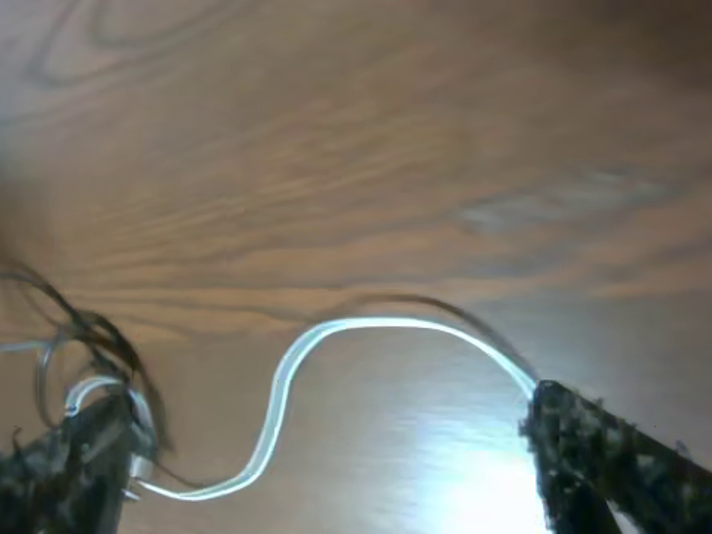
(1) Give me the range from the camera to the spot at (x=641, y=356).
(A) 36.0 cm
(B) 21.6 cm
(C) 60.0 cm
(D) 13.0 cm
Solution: B
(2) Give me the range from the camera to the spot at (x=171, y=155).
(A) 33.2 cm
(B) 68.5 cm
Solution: A
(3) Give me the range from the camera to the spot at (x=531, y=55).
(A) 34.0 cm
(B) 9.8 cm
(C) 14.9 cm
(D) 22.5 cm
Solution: D
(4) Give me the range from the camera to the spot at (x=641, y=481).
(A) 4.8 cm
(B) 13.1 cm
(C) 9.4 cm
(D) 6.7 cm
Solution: D
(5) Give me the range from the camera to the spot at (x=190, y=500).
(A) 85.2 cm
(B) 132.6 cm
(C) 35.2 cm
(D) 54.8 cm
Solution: C
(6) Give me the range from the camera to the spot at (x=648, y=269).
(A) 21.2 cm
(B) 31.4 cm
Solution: A
